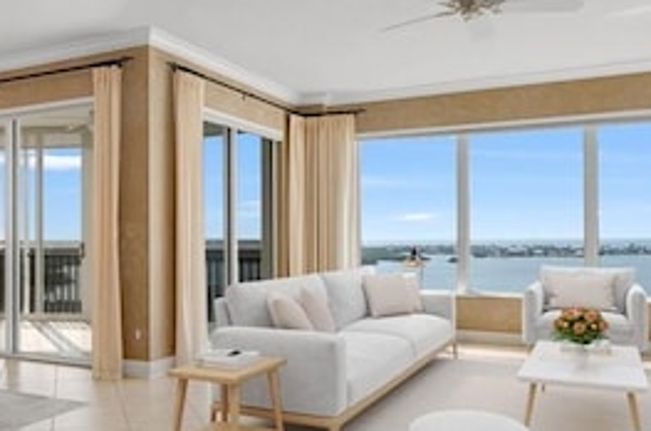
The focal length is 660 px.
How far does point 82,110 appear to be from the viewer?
223 inches

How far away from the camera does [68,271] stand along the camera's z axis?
255 inches

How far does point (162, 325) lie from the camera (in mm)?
5357

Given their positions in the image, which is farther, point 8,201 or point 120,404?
point 8,201

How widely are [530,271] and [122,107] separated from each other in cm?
465

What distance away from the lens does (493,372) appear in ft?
18.3

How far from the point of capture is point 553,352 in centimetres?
454

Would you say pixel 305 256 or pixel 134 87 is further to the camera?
pixel 305 256

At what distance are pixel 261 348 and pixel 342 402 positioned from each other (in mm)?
525

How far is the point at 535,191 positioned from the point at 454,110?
4.16 feet

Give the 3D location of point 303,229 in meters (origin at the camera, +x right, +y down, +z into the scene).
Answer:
(-0.30, 0.18, 7.74)

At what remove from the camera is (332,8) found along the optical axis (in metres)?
4.83

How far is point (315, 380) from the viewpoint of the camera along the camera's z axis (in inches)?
138

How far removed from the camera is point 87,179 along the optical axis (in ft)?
20.6

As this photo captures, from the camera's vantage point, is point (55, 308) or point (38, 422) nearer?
point (38, 422)

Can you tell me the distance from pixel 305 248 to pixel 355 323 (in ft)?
8.43

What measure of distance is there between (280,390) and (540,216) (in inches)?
186

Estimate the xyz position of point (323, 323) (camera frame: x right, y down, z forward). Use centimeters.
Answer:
(-4, 72, 436)

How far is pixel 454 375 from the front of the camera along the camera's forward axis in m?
5.46

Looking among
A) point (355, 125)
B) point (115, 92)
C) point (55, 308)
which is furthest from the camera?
point (355, 125)

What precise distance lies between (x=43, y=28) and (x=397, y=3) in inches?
106

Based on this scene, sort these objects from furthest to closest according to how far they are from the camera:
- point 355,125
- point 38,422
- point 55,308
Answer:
point 355,125 → point 55,308 → point 38,422

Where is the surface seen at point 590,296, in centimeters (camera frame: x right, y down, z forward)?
(227, 73, 608)
